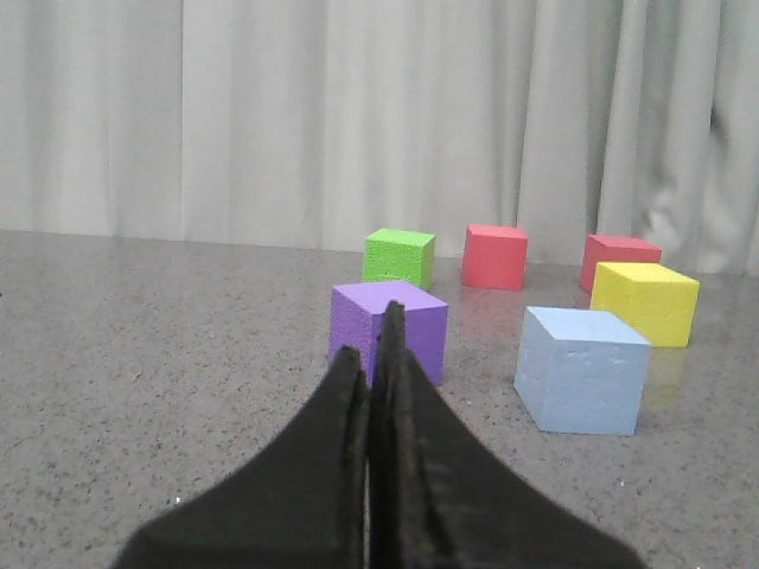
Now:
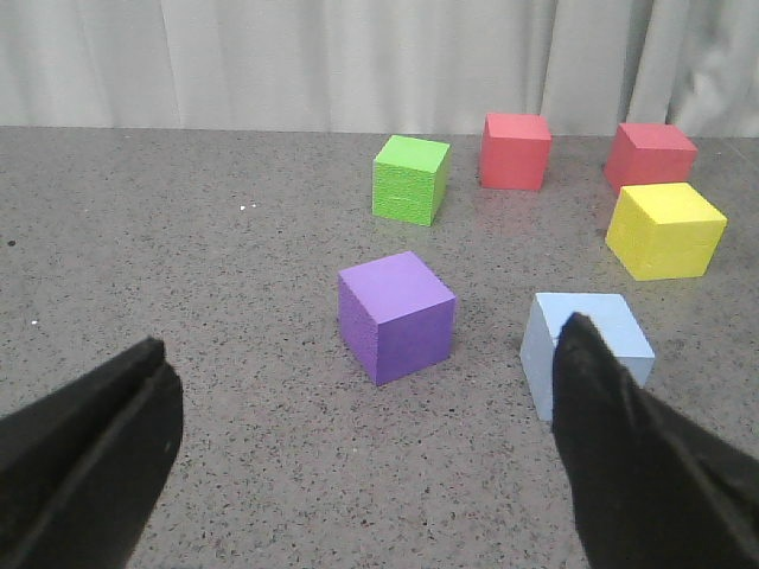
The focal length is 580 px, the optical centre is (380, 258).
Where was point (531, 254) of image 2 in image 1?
[518, 325]
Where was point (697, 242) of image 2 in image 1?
[675, 306]
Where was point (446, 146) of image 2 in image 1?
[432, 235]
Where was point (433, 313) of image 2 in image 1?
[426, 318]
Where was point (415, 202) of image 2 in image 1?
[404, 278]
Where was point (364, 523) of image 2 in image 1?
hidden
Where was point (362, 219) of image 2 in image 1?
hidden
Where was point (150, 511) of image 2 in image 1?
on the gripper
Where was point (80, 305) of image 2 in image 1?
[59, 335]
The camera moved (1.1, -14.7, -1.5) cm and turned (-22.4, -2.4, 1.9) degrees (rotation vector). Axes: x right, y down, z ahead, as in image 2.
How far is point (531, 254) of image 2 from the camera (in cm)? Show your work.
Match in image 1: (518, 325)
Lens distortion: small
Without the rotation = (518, 325) rotated by (22.4, 2.4, -1.9) degrees = (548, 88)
Disparity in y = 88 - 254 = -166 px
Pixels from centre = 88 - 258 = -170 px
Depth = (focal length * move down - pixels from centre * move ahead) / disparity = (580 * (-14.7) - (-170) * (-1.5)) / (-166) = (-8526 - 255) / (-166) = -8781 / (-166) = 52.9 cm
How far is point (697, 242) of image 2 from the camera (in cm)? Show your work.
Match in image 1: (675, 306)
Lens distortion: small
Without the rotation = (675, 306) rotated by (22.4, 2.4, -1.9) degrees = (720, 60)
Disparity in y = 60 - 242 = -182 px
Pixels from centre = 60 - 258 = -198 px
Depth = (focal length * move down - pixels from centre * move ahead) / disparity = (580 * (-14.7) - (-198) * (-1.5)) / (-182) = (-8526 - 297) / (-182) = -8823 / (-182) = 48.5 cm
